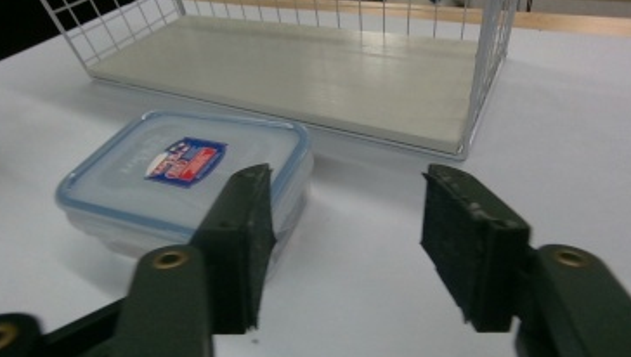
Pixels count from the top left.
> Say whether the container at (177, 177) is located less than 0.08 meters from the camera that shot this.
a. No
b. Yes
a
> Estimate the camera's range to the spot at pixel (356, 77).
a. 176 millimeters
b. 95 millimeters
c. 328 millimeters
c
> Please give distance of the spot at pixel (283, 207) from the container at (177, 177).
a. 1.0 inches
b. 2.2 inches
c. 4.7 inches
b
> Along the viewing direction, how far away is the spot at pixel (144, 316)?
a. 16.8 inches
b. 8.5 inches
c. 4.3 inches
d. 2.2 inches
d
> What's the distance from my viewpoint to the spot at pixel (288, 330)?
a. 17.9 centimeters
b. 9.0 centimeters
a
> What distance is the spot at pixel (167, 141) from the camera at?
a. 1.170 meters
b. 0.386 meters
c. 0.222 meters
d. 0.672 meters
c
